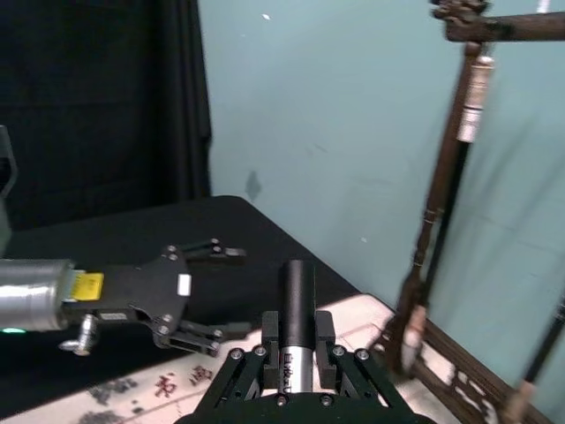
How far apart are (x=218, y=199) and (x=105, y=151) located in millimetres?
390

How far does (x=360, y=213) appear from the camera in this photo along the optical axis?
1.615 feet

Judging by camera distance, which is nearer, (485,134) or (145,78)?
(485,134)

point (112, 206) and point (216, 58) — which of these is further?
point (112, 206)

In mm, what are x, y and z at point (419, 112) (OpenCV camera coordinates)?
(151, -108, 376)

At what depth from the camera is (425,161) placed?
38.4 centimetres

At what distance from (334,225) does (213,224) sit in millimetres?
237

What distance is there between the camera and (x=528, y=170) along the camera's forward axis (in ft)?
1.044

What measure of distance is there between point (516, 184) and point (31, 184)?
0.976 metres

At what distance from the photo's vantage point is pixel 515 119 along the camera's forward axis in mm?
318

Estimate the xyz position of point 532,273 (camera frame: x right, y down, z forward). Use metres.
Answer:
(0.247, 0.060, 0.337)

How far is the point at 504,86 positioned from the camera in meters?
0.319

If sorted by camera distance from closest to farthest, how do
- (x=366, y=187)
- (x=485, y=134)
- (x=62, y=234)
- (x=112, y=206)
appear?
(x=485, y=134)
(x=366, y=187)
(x=62, y=234)
(x=112, y=206)

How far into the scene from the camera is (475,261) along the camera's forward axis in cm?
38.7

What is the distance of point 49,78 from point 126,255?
0.499m

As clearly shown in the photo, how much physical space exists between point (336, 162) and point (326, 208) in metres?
0.083

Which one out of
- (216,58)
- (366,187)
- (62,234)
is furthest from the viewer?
(216,58)

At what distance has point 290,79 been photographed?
0.563m

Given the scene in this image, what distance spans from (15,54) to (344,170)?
743 mm

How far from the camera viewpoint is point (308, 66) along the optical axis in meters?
0.518

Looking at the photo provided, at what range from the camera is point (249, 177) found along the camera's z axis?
0.776m

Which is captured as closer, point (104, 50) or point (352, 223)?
point (352, 223)

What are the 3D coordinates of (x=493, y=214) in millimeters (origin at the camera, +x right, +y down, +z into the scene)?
(220, 2, 357)
